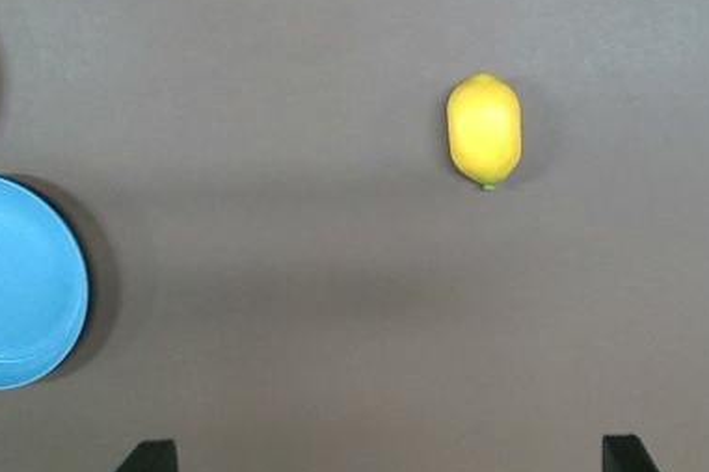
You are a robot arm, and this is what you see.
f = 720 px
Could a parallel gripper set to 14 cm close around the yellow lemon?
Yes
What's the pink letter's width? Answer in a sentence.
This image doesn't seem to have a pink letter in it.
